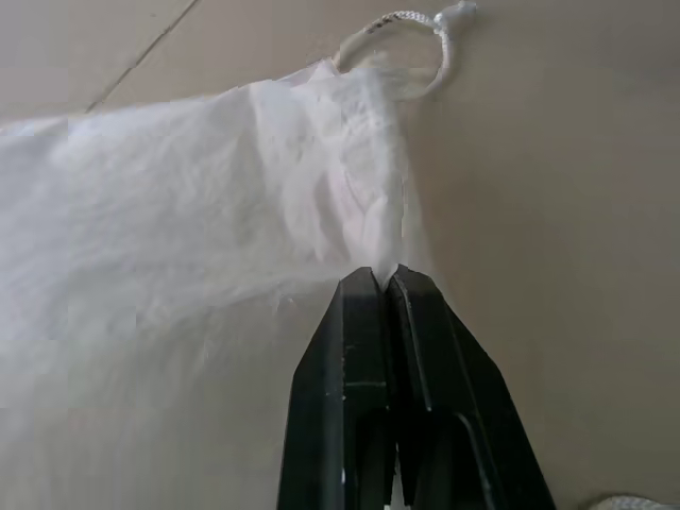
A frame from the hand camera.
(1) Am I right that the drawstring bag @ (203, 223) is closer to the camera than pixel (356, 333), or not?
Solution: no
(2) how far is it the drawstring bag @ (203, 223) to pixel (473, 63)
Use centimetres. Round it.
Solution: 12 centimetres
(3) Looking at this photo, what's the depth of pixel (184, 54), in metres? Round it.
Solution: 0.18 metres
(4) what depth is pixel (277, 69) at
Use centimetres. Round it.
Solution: 17 centimetres
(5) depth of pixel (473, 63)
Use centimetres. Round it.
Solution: 16 centimetres
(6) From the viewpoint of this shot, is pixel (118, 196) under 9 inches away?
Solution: yes
